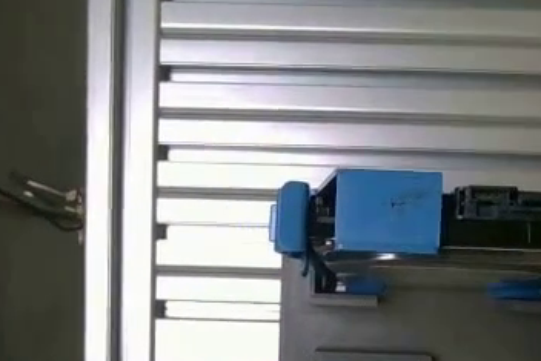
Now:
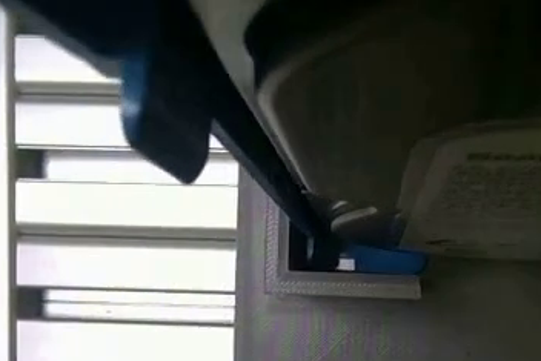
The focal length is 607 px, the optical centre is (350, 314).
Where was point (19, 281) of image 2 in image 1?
[157, 297]
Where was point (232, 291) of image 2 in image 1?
[279, 302]
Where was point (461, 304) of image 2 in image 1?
[403, 310]
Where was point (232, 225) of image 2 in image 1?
[279, 266]
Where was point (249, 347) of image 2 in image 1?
[288, 333]
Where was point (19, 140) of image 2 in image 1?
[158, 218]
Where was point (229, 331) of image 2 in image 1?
[277, 324]
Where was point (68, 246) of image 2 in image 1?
[185, 277]
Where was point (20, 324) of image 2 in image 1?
[157, 322]
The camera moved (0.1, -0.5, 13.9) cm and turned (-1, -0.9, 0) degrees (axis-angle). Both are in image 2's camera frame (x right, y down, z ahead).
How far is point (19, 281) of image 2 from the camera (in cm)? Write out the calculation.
In image 1: (157, 297)
Lens distortion: small
With the camera's turn undone = (157, 297) rotated by (1, 0.9, 0) degrees = (167, 286)
Disparity in x = 167 - 19 = 148 px
Pixels from centre = 167 - 350 = -183 px
Depth = (focal length * move right - pixels from centre * move ahead) / disparity = (607 * 0.1 - (-183) * 13.9) / 148 = (60.7 - (-2543.7)) / 148 = 2604.4 / 148 = 17.6 cm
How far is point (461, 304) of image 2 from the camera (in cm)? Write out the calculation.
In image 1: (403, 310)
Lens distortion: small
With the camera's turn undone = (403, 310) rotated by (1, 0.9, 0) degrees = (413, 299)
Disparity in x = 413 - 461 = -48 px
Pixels from centre = 413 - 350 = 63 px
Depth = (focal length * move right - pixels from centre * move ahead) / disparity = (607 * 0.1 - 63 * 13.9) / (-48) = (60.7 - 875.7) / (-48) = -815 / (-48) = 17.0 cm
